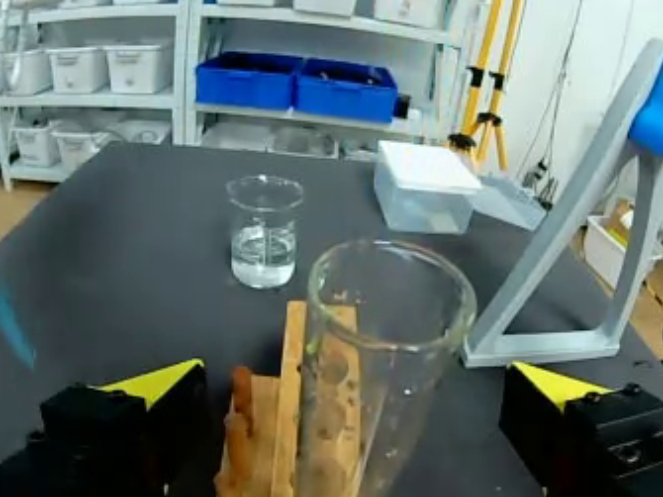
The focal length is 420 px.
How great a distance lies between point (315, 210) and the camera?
502 mm

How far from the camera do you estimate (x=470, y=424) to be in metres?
0.26

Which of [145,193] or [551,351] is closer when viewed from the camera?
[551,351]

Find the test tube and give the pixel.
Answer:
(371, 393)

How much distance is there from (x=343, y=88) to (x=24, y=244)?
142.4 cm

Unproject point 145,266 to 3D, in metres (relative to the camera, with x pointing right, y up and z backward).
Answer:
(-0.177, -0.019, -0.370)

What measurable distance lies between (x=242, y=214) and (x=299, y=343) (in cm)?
15.7

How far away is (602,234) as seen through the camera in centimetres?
184.0

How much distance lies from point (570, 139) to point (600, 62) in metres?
0.56

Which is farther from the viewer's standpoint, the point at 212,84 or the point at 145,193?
the point at 212,84

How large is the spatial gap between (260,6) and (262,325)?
1526 mm

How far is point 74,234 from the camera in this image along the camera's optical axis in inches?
15.43

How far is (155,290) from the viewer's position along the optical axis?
345 millimetres

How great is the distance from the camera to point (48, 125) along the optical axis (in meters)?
1.79

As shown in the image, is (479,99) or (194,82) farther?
(479,99)

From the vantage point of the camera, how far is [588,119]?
2.23 m

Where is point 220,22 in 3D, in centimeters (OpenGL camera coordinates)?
(-59.1, 114.8, -187.6)

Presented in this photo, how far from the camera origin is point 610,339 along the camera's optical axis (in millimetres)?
314
